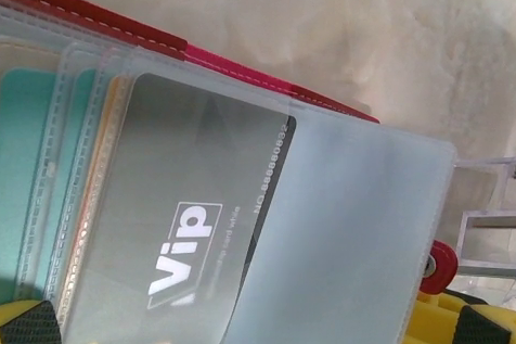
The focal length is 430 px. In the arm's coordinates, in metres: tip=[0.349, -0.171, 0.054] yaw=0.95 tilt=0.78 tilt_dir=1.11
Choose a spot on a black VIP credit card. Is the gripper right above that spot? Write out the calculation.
Black VIP credit card: at (181, 251)
Going straight down, the gripper lands at: (179, 271)
Offset right in the image ≈ 0.001 m
Offset up in the image ≈ 0.006 m
Image right, in the arm's axes = (cos(yaw), sin(yaw)) = (cos(0.95), sin(0.95)) = (0.582, 0.813)
Image up, in the arm's axes = (-sin(yaw), cos(yaw)) = (-0.813, 0.582)
Move = offset right × image right + offset up × image up = 0.001 × (0.582, 0.813) + 0.006 × (-0.813, 0.582) = (-0.004, 0.004) m
New position = tip + move = (0.349, -0.171) + (-0.004, 0.004) = (0.345, -0.167) m
Distance to move = √((-0.004)² + 0.004²) = 0.006 m
Lined up (within 0.02 m)? 0.006 < 0.02, so yes
